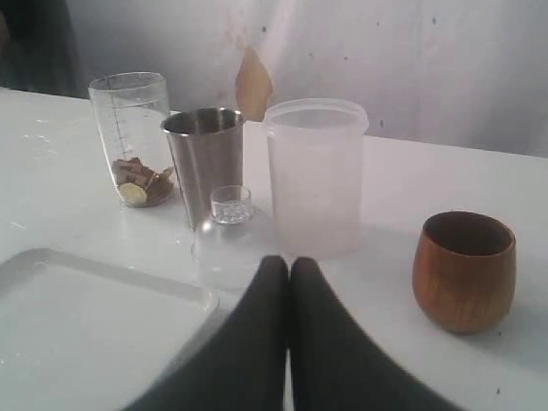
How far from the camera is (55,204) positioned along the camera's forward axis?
2.036 ft

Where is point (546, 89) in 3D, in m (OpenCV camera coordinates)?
(0.424, -0.181, 0.737)

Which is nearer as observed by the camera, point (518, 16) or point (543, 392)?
point (543, 392)

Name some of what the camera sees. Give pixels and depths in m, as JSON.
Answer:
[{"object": "steel tumbler", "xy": [203, 163], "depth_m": 0.480}]

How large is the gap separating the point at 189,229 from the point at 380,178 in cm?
26.7

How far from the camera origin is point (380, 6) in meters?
0.80

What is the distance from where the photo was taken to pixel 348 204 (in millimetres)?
471

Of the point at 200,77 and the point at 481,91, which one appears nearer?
the point at 481,91

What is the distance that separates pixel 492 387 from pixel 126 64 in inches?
42.08

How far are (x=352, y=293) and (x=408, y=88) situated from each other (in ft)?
1.72

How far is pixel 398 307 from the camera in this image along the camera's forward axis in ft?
1.37

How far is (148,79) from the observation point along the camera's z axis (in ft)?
1.83

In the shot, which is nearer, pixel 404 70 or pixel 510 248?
pixel 510 248

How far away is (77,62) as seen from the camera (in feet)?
4.06

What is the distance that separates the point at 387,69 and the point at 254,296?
2.690 feet

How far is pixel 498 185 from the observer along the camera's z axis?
0.61 metres

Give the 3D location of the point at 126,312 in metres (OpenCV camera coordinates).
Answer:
(-0.129, 0.092, 0.429)

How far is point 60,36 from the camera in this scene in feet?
4.01
